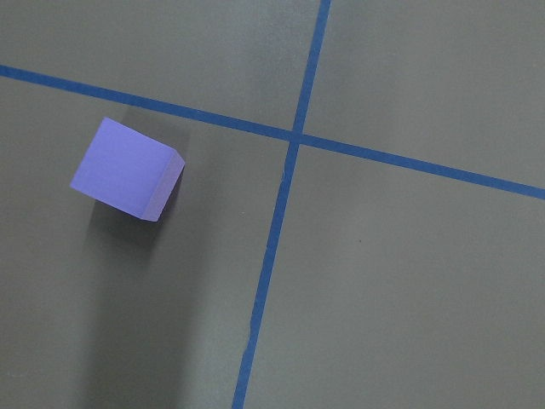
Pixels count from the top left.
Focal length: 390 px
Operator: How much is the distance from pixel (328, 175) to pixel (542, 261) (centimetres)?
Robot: 23.0 centimeters
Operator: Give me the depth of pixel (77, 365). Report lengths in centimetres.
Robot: 35.2 centimeters
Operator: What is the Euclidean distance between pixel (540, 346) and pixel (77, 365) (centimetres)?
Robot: 43.9 centimeters
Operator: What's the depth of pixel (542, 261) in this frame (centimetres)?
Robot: 38.9 centimeters
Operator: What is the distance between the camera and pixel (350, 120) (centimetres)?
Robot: 38.3 centimeters
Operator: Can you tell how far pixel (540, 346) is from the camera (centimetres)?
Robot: 38.4 centimeters
